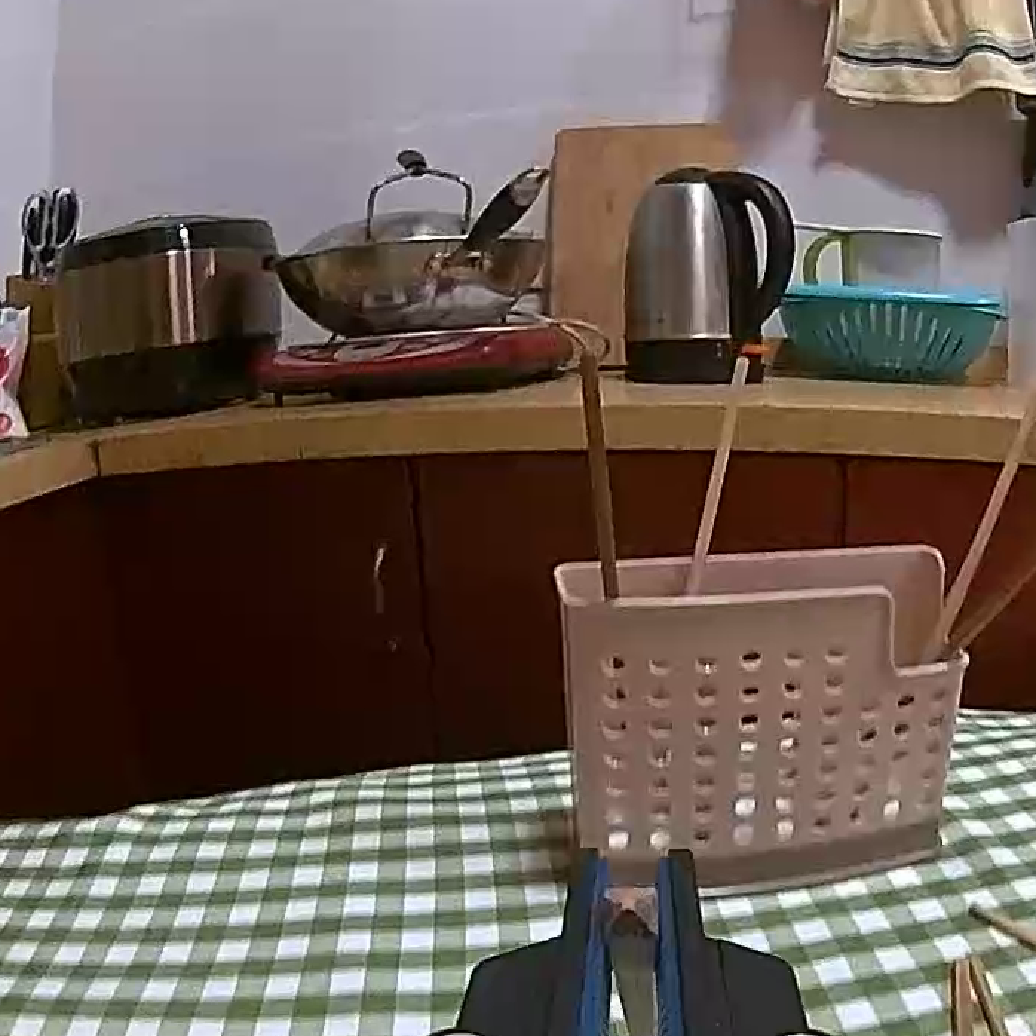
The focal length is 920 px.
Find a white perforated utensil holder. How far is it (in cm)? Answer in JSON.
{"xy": [745, 723], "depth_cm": 39.2}
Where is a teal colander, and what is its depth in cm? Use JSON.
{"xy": [836, 328], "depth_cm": 97.0}
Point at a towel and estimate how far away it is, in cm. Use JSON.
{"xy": [934, 6], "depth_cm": 95.1}
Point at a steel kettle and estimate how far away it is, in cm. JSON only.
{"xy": [704, 288], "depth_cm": 88.0}
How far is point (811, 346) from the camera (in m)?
1.018
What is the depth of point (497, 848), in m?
0.460
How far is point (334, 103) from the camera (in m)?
1.167
